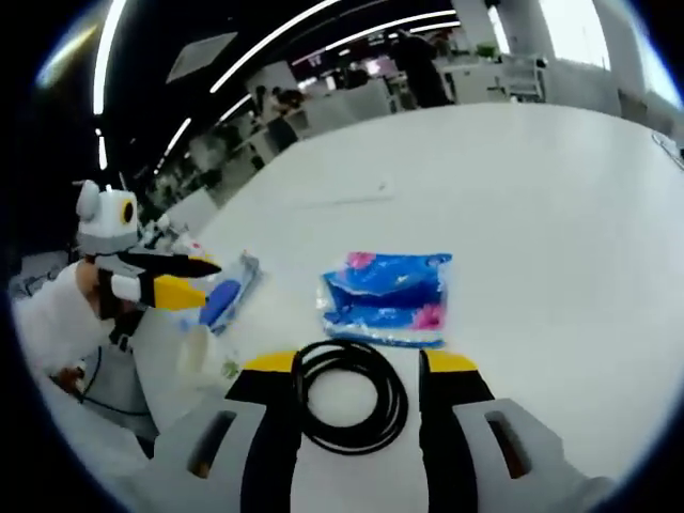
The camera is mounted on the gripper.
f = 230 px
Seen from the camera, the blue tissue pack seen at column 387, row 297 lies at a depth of 22.1 centimetres.
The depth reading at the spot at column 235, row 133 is 366.7 centimetres.
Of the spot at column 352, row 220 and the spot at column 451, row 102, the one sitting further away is the spot at column 451, row 102.
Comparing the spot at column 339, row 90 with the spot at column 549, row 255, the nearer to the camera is the spot at column 549, row 255.
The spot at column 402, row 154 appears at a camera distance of 47.8 centimetres.
